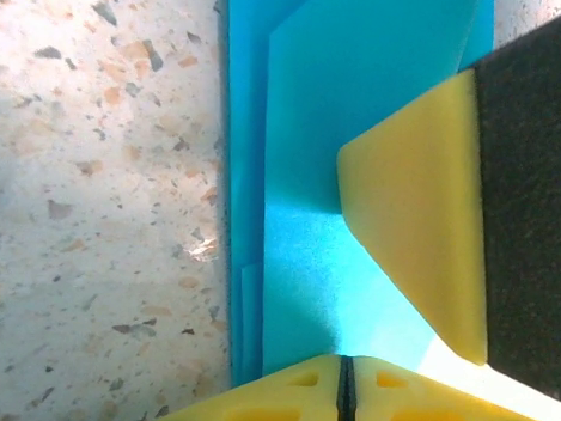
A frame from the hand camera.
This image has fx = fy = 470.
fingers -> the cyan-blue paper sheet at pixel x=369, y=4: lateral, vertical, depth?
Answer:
Right by 4mm, up by 67mm and forward by 34mm
